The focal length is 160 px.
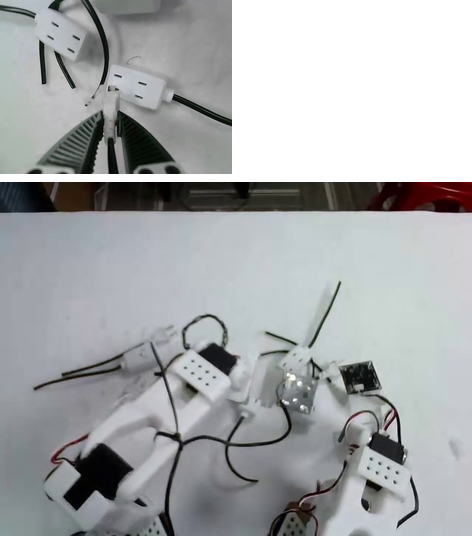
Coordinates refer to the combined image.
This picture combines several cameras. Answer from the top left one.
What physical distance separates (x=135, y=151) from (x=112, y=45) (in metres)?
0.098

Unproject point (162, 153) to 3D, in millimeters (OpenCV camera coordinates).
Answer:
(24, 34, 84)

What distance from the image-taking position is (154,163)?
0.257 ft

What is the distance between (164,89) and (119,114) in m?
0.043

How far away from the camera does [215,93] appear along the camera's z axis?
134mm

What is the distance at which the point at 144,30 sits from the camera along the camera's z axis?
5.46 inches

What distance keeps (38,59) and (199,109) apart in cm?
16.9

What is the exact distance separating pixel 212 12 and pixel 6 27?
204 mm

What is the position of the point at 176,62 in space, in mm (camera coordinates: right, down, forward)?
(51, -21, 137)

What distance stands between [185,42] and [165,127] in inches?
3.09

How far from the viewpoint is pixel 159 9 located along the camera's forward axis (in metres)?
0.130

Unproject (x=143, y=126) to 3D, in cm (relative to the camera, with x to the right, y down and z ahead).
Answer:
(2.8, 3.9, 16.3)

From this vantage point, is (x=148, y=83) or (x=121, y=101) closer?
(x=148, y=83)

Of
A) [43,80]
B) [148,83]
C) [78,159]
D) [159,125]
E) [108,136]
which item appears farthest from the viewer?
[43,80]

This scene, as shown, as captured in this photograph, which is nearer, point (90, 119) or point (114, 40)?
point (90, 119)

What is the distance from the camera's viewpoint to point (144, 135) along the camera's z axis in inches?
3.88

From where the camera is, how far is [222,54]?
125 mm

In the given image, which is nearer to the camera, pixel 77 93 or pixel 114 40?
pixel 114 40

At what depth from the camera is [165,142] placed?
160 mm

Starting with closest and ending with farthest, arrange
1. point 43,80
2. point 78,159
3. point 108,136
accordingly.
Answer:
point 78,159, point 108,136, point 43,80

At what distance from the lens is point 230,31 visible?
0.119m

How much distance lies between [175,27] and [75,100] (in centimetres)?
12.3

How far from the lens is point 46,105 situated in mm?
197
